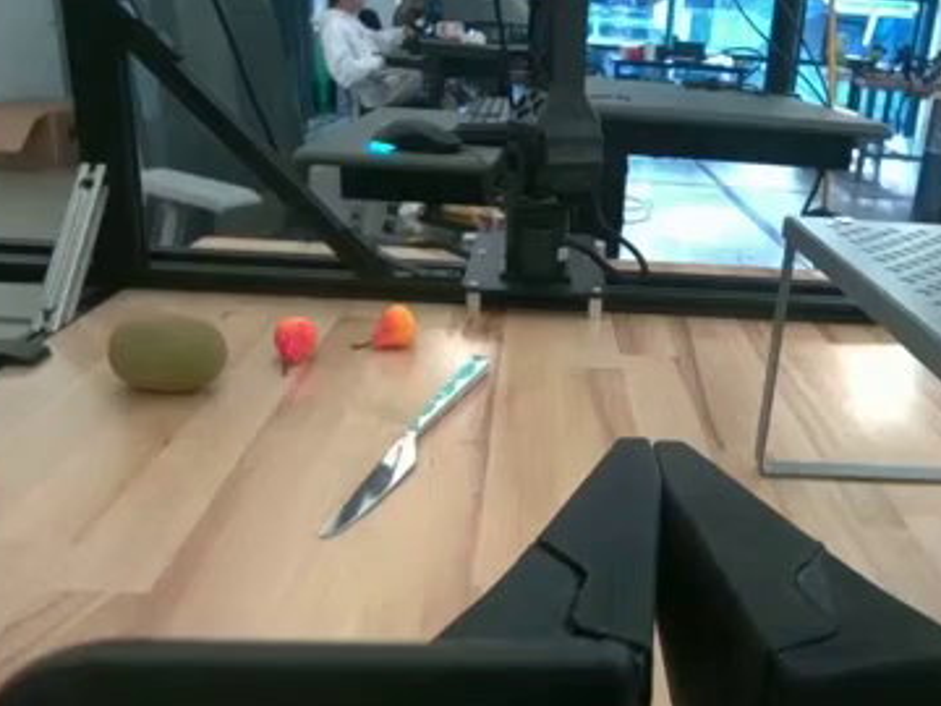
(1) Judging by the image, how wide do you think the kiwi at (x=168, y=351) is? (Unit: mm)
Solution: 49 mm
